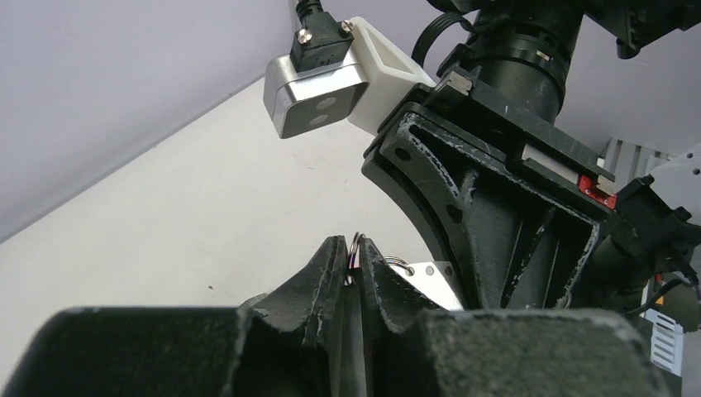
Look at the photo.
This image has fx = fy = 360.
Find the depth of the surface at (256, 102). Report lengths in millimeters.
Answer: 723 mm
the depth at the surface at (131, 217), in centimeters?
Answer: 53.6 cm
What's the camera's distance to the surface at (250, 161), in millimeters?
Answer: 612 mm
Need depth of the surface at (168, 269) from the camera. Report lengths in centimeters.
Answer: 47.3 cm
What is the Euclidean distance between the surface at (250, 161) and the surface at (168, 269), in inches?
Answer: 8.7 in
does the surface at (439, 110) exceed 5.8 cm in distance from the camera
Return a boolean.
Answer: true
